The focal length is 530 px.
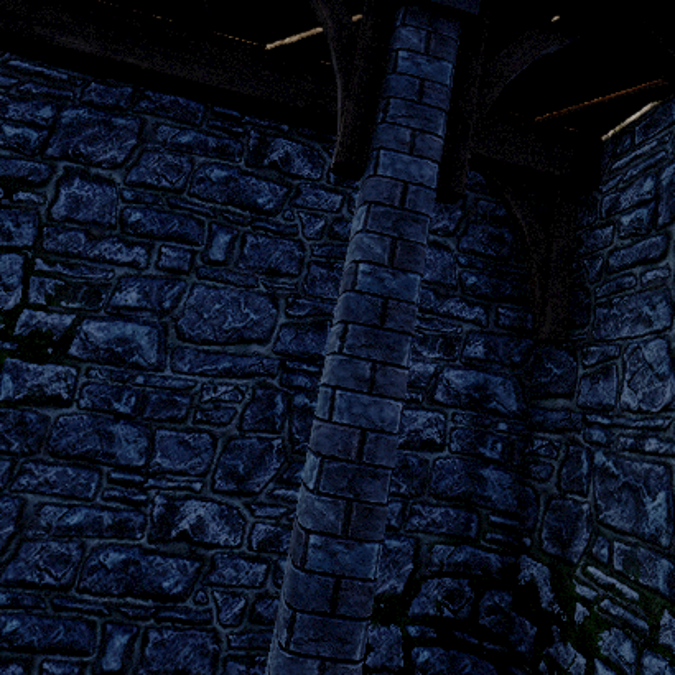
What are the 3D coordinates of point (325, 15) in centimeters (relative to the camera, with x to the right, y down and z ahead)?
(-7, -183, 276)

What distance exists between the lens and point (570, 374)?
16.6 feet

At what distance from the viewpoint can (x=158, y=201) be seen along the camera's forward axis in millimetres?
5129

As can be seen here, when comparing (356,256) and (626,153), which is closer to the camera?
(356,256)

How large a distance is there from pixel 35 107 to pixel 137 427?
3311mm

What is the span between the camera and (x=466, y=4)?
2.70m

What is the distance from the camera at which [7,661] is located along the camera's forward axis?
4671 millimetres

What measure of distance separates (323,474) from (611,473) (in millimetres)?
2982

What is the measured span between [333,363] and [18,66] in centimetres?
496

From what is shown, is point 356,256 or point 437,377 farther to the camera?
point 437,377

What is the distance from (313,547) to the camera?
2.41 m

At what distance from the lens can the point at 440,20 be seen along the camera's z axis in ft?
8.93

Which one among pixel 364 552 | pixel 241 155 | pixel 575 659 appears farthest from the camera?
pixel 241 155

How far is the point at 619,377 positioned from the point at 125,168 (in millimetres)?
4922

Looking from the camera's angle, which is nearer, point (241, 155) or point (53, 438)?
point (53, 438)

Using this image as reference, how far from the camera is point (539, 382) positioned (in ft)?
17.5

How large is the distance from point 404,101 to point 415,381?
3259 millimetres

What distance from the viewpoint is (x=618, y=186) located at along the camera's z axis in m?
4.75

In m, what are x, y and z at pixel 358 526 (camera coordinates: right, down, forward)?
(0.09, 0.80, 2.44)

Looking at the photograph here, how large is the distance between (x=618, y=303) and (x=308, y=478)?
340cm

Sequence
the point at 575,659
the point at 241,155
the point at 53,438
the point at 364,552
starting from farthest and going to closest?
the point at 241,155
the point at 53,438
the point at 575,659
the point at 364,552

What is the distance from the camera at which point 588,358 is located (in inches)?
191

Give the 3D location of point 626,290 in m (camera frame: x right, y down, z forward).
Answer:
(2.46, -0.42, 4.46)
